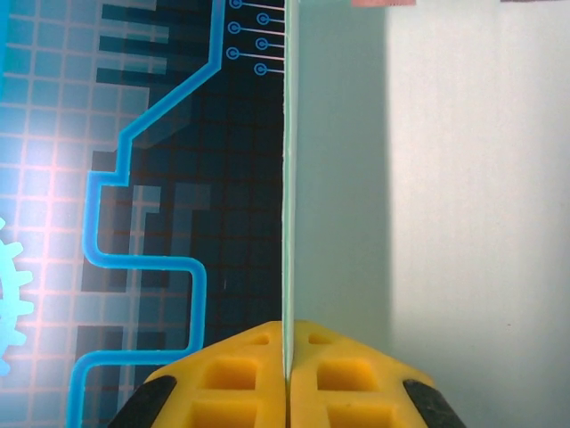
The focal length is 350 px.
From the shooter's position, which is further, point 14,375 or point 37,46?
point 37,46

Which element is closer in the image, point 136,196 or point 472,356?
point 472,356

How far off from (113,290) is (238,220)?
0.175 metres

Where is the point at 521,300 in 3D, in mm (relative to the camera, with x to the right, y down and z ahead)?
(73, 27, 106)

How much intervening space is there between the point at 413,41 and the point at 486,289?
8.6 cm

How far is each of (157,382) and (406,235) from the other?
0.082 metres

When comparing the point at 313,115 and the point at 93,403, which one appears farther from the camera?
the point at 93,403

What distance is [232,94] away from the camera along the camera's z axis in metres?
0.467

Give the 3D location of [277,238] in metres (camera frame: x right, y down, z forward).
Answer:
(-0.010, 0.033, 0.460)

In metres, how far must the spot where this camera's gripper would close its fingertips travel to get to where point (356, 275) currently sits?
0.030

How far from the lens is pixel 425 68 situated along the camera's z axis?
0.118 meters

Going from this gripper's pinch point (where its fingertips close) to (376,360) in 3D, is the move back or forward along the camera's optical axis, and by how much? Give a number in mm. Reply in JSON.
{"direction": "back", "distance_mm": 24}

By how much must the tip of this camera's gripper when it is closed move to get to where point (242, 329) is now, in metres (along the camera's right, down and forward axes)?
(-0.056, 0.114, 0.352)

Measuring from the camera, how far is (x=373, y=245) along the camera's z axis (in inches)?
4.37

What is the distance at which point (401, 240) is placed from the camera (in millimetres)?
111

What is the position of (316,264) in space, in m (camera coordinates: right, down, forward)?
(0.010, 0.016, 0.108)

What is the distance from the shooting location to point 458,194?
0.111m

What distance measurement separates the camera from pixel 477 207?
111 millimetres

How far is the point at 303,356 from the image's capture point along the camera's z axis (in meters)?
0.071

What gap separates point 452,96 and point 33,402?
1.704 feet

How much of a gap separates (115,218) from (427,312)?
0.413 m

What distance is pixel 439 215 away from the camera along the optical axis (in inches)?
4.38

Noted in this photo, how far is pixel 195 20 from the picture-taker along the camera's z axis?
0.467m

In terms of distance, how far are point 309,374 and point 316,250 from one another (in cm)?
4.7

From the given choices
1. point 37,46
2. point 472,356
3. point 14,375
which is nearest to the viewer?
point 472,356

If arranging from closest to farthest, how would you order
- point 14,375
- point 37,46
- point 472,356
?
point 472,356 → point 14,375 → point 37,46

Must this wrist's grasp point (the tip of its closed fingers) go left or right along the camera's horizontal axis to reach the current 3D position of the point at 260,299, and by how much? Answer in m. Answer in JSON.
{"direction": "left", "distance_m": 0.033}
